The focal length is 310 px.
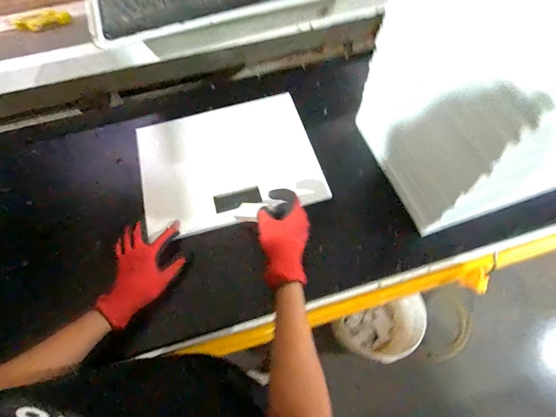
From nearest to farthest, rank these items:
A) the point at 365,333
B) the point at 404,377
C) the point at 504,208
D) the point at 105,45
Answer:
the point at 105,45 < the point at 504,208 < the point at 365,333 < the point at 404,377

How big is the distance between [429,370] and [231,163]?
1.676 meters

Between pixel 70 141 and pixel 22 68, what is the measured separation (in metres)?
0.177

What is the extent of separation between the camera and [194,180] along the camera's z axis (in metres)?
0.663

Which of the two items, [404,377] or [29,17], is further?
[404,377]

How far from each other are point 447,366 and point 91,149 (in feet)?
6.209

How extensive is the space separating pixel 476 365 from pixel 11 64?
2.118m

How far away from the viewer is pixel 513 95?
0.328m

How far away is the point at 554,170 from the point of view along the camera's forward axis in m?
0.634

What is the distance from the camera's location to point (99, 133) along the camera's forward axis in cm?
77.4

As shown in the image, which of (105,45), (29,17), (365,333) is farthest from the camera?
(365,333)

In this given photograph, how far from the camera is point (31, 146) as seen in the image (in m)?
0.766

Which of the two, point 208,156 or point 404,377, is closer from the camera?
point 208,156

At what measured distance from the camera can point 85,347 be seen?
0.461 metres

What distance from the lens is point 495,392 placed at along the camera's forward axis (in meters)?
1.414

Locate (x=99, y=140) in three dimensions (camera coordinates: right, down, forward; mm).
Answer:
(-452, -174, 780)

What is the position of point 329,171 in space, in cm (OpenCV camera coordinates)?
(12.2, -8.8, 72.4)

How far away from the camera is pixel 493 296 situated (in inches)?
69.65

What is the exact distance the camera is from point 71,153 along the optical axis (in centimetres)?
77.9

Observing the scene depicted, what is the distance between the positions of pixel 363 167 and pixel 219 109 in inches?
14.38

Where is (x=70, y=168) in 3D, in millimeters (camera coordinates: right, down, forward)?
(-523, -100, 774)

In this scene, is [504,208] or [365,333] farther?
[365,333]

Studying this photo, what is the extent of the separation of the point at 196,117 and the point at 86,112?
29.2cm
